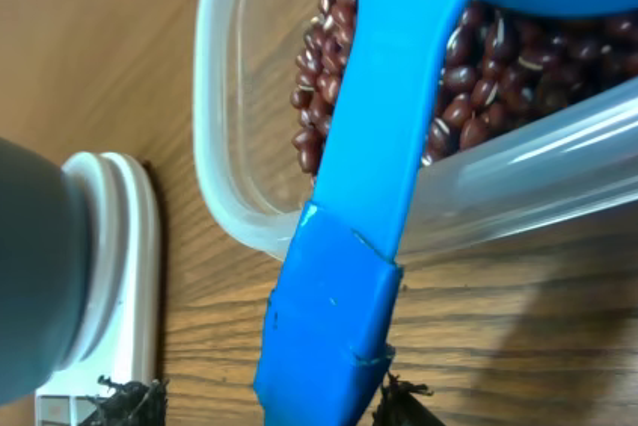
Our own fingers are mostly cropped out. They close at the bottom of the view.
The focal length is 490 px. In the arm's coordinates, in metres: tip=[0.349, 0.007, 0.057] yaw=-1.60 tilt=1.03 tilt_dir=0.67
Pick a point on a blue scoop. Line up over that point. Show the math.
Blue scoop: at (326, 352)
Where the gripper would land: (453, 397)
Gap right in the image ~ 0.024 m (as if seen from straight overhead; perspective puts the point's pixel left of the landing spot)
Gap up in the image ~ 0.010 m
Image right, in the arm's axes = (cos(yaw), sin(yaw)) = (cos(-1.60), sin(-1.60)) = (-0.029, -1.000)
Image up, in the arm's axes = (-sin(yaw), cos(yaw)) = (1.000, -0.029)
Move = gap right * image right + gap up * image up = 0.024 * (-0.029, -1.000) + 0.010 * (1.000, -0.029) = (0.009, -0.024) m
New position = tip + move = (0.349, 0.007) + (0.009, -0.024) = (0.358, -0.017) m
Length of the move = sqrt(0.009**2 + (-0.024)**2) = 0.026 m
Lined up before the move (within 0.02 m)? 0.026 >= 0.02, so no
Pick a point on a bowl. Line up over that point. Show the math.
Bowl: at (3, 281)
Where the gripper would land: (453, 397)
Gap right in the image ~ -0.171 m
Gap up in the image ~ 0.046 m
Image right, in the arm's axes = (cos(yaw), sin(yaw)) = (cos(-1.60), sin(-1.60)) = (-0.029, -1.000)
Image up, in the arm's axes = (-sin(yaw), cos(yaw)) = (1.000, -0.029)
Move = gap right * image right + gap up * image up = -0.171 * (-0.029, -1.000) + 0.046 * (1.000, -0.029) = (0.051, 0.170) m
New position = tip + move = (0.349, 0.007) + (0.051, 0.170) = (0.400, 0.177) m
Length of the move = sqrt(0.051**2 + 0.170**2) = 0.177 m
Lined up before the move (within 0.02 m)? 0.177 >= 0.02, so no
